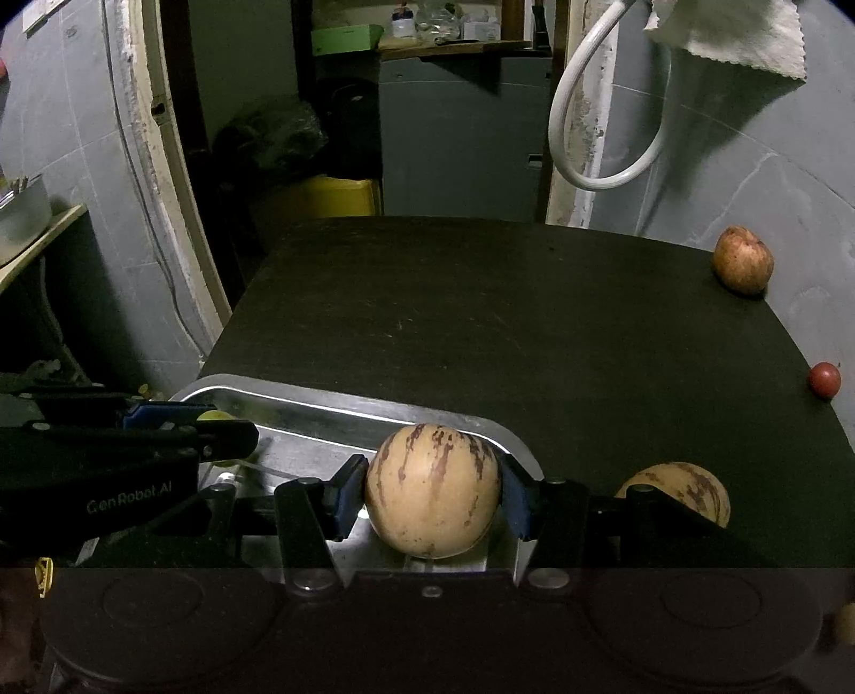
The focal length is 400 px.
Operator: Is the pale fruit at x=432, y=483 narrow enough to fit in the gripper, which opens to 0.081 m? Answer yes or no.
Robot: yes
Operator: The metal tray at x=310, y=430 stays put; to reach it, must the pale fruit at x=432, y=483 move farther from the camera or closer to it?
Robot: farther
